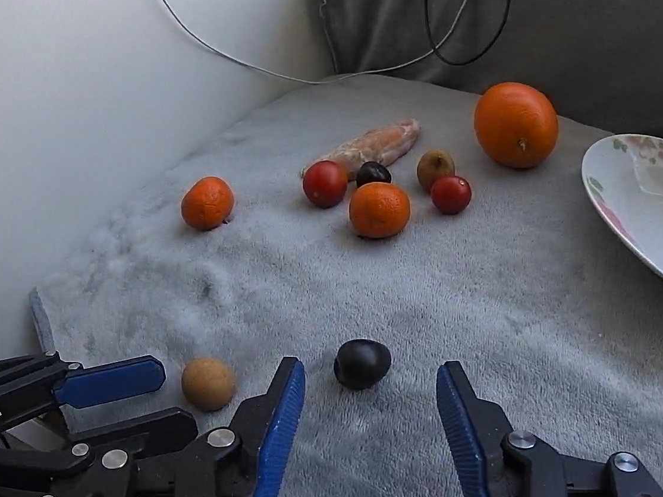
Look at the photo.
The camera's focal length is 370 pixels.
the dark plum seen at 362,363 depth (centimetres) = 14.2
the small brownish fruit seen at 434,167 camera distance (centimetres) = 23.2
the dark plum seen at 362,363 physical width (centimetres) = 2.2
